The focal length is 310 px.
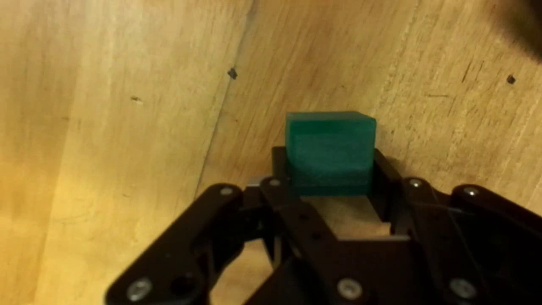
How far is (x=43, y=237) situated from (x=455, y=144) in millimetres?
254

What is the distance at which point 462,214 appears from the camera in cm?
11.5

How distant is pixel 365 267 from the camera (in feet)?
0.275

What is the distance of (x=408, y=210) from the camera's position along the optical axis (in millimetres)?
104

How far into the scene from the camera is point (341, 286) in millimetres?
68

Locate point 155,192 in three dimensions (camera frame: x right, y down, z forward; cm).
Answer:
(-7.0, 2.3, 18.6)

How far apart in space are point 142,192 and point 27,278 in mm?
96

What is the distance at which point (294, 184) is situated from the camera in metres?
0.147

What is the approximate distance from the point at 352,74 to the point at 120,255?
17.7 cm

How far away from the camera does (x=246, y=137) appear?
18.0 centimetres

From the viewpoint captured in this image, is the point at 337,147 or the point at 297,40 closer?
the point at 337,147

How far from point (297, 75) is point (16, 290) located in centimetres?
22.2

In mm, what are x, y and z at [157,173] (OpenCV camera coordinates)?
(-68, 12, 184)

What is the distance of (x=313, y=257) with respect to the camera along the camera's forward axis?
0.077 m

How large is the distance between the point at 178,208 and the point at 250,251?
0.169 ft

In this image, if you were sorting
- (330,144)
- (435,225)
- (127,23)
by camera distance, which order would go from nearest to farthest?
1. (435,225)
2. (330,144)
3. (127,23)

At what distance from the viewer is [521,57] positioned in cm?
16.9

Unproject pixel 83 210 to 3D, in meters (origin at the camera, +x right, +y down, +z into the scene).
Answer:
(-0.115, 0.034, 0.189)

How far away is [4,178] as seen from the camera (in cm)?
18.6

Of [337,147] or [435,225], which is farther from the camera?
[337,147]

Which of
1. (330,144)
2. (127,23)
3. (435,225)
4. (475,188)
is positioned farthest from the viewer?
(127,23)

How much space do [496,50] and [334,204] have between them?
0.122 m

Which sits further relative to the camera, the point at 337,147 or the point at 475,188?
the point at 337,147
